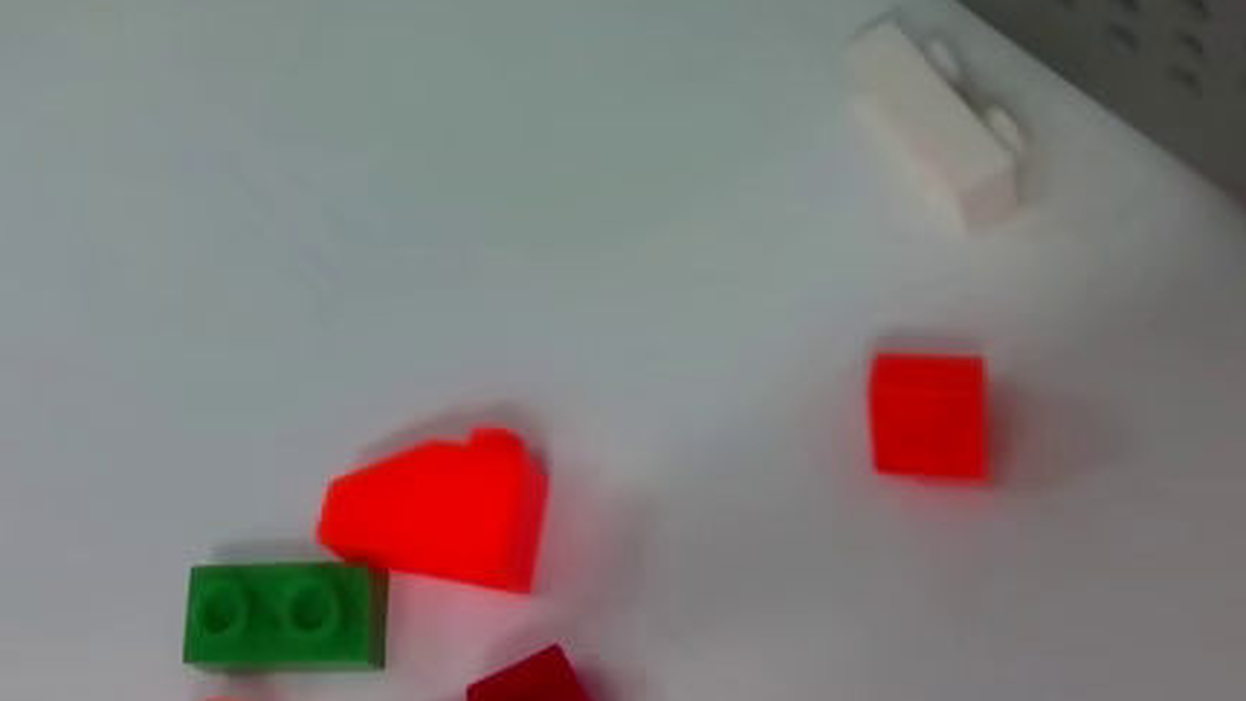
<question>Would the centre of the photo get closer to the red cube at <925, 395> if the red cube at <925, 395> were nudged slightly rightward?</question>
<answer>No.</answer>
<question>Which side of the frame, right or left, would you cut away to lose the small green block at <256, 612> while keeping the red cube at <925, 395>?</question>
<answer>Left.</answer>
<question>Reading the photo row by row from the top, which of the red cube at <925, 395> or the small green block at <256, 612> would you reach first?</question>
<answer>The red cube.</answer>
